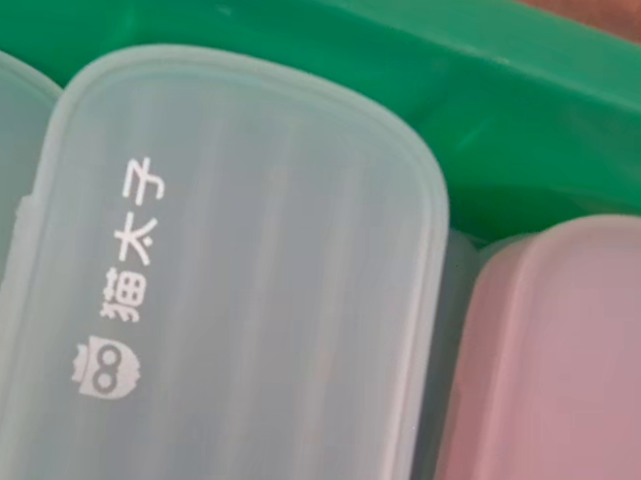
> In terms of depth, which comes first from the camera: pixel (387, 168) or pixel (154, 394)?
I'd say pixel (154, 394).
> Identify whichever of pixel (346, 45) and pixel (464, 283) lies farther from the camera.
Pixel (464, 283) sits farther back.
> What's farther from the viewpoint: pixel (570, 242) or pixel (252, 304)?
Farther: pixel (570, 242)
